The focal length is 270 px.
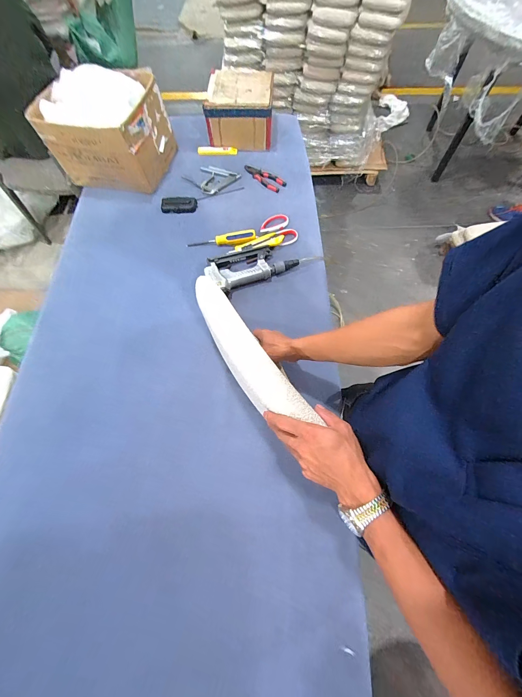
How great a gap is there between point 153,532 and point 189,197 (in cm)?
88.7

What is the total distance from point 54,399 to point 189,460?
370 mm

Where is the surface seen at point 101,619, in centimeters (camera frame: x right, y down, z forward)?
(-25.5, 43.2, 43.6)

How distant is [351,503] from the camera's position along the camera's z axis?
333 mm

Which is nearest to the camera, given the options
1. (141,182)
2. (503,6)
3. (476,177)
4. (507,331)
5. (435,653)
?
(507,331)

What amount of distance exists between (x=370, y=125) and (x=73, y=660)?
2.44 metres

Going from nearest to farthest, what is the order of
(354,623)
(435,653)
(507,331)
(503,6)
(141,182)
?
(507,331) < (435,653) < (354,623) < (141,182) < (503,6)

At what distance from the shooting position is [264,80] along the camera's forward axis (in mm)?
867

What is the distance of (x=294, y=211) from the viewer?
845mm

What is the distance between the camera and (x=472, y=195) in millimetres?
1932

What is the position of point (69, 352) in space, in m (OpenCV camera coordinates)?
(-0.478, 0.010, 0.679)

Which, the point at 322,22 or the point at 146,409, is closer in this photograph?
the point at 146,409

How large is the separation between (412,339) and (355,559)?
0.41 metres

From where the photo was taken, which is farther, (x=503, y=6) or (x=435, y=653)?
(x=503, y=6)

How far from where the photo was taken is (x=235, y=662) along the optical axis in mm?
432

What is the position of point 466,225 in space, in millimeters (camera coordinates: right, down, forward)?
(1137, -677, 1507)

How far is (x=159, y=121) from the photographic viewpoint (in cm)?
82.7

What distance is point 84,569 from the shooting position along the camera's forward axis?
0.47 m

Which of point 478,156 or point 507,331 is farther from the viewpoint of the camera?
point 478,156

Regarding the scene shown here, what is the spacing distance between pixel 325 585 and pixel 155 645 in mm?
288

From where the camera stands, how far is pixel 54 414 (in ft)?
2.05

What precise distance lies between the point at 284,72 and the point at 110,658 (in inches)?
88.54

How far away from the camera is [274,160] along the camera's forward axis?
92.8 cm
